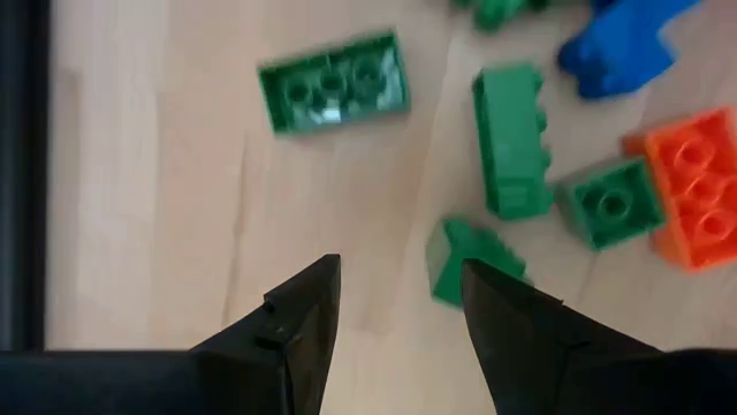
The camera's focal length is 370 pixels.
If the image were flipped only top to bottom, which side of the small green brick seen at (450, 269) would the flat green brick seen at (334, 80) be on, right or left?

left

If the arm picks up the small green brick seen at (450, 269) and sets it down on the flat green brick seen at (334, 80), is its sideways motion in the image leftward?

yes

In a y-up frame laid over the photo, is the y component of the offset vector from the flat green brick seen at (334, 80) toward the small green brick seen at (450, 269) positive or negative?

negative

